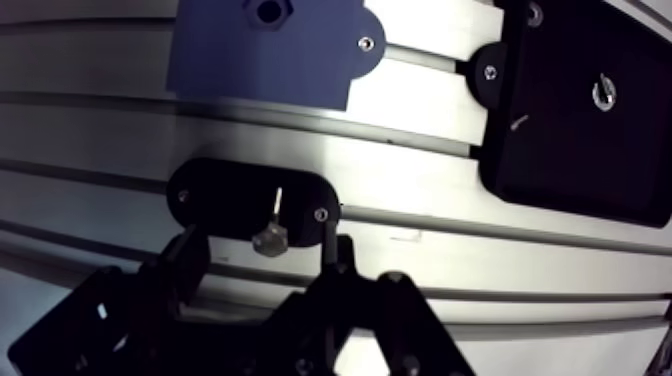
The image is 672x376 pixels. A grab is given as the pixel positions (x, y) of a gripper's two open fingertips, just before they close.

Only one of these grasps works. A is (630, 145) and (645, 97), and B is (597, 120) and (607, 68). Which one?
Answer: B

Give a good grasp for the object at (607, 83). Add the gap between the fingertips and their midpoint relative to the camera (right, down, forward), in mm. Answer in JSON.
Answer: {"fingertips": [[588, 136], [611, 53]], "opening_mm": 67, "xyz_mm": [192, -75, 217]}

